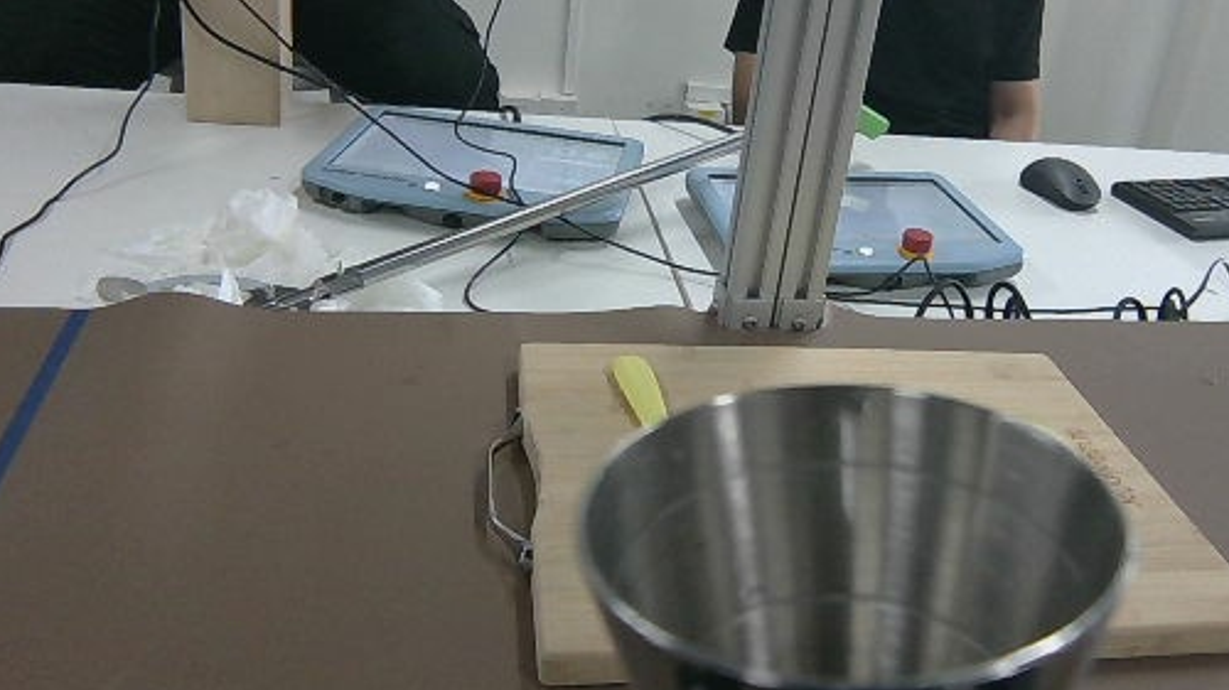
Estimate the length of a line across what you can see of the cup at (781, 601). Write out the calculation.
Actual size ≈ 5.0 cm
Endpoints: (596, 601), (1117, 601)
Size in the image = 1117 - 596 = 521 px
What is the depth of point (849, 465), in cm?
14.8
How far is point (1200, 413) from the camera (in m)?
0.718
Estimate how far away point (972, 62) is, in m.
1.740
